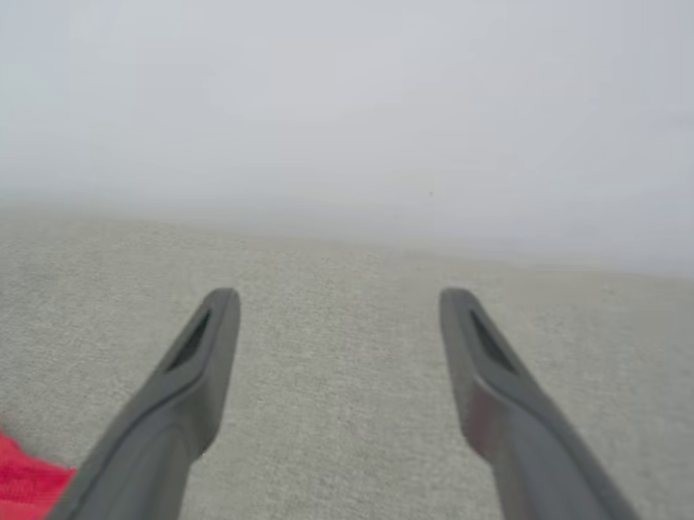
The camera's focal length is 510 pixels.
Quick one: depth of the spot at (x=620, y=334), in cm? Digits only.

34.1

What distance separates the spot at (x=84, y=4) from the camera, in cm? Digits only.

55.2

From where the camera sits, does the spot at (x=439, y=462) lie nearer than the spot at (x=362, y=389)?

Yes.

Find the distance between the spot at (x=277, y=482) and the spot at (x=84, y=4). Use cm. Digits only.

55.3

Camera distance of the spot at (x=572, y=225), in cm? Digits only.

57.1

